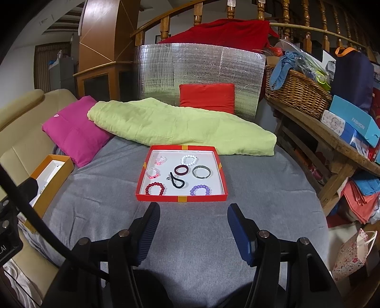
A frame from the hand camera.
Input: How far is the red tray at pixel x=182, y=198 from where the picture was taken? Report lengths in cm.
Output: 40.1 centimeters from the camera.
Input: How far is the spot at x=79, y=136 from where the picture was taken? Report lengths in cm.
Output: 51.0 centimeters from the camera.
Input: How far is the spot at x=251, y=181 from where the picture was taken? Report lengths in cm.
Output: 49.3 centimeters from the camera.
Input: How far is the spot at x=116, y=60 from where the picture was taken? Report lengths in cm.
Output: 73.2 centimeters from the camera.
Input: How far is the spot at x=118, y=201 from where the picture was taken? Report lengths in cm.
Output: 39.0 centimeters from the camera.
